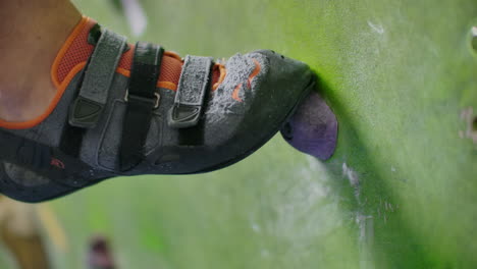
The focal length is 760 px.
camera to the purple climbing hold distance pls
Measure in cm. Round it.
approx. 59 cm
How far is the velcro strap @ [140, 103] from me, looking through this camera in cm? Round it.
approx. 55 cm
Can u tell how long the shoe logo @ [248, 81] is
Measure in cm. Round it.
approx. 3 cm
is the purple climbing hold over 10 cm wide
no
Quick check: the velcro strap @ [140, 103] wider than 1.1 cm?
yes
